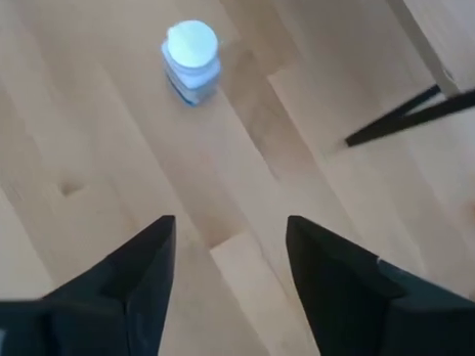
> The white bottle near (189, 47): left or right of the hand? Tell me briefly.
Left!
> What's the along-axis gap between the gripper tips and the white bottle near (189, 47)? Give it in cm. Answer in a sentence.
I'd say 17 centimetres.
